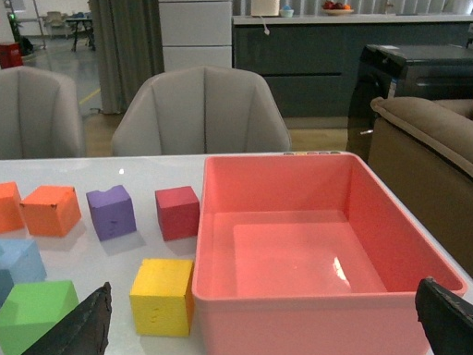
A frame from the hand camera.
The axial distance from the jaws to the pink bin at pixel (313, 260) is 34 centimetres.
The separation between the fingertips and the blue block at pixel (19, 264) measures 42 centimetres.
The horizontal offset in the image from the tool tip to the pink bin is 13 centimetres to the right.
